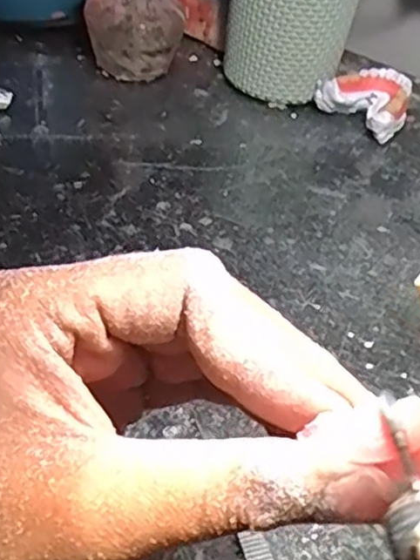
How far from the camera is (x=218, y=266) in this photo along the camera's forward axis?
0.163 m

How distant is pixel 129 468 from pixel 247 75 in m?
0.424

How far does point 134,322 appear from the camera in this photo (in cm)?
15.4

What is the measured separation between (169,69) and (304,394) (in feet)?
1.431

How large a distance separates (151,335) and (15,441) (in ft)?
0.122

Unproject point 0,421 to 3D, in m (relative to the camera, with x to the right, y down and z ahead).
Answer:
(-0.045, 0.030, 0.146)

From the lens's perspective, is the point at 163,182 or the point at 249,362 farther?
the point at 163,182

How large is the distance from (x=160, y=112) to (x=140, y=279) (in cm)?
36.1

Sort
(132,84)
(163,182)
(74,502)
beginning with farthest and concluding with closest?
(132,84)
(163,182)
(74,502)

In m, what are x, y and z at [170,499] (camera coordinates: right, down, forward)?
(-0.008, 0.045, 0.142)

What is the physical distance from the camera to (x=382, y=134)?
49.0cm

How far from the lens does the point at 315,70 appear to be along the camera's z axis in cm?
50.3

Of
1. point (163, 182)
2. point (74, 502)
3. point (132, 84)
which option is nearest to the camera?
point (74, 502)

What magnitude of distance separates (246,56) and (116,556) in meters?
0.435

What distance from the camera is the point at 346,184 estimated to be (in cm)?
45.8

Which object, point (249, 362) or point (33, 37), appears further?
point (33, 37)

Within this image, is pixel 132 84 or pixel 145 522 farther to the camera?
pixel 132 84

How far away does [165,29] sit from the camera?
1.632ft

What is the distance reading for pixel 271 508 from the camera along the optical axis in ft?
0.479

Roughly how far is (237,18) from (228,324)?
398mm

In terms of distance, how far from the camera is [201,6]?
1.867 ft

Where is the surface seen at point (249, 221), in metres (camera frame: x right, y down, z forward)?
(0.024, -0.035, 0.414)

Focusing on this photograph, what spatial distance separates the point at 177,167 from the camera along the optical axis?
446 millimetres
